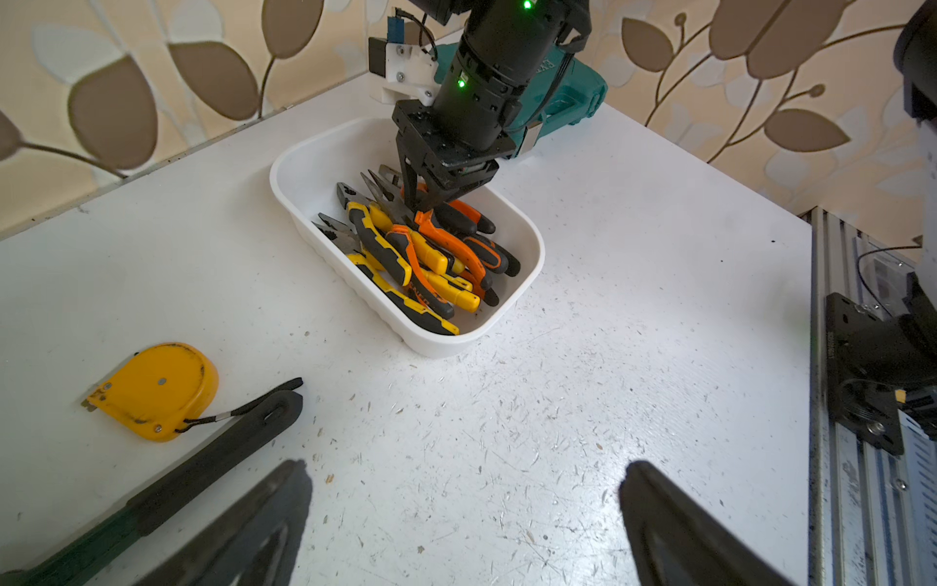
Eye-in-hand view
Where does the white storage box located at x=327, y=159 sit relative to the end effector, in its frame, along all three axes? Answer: 6 inches to the left, 2 inches up, 12 inches forward
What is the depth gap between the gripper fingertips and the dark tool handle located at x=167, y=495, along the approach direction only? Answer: About 3 inches
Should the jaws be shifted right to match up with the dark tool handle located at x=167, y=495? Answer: No
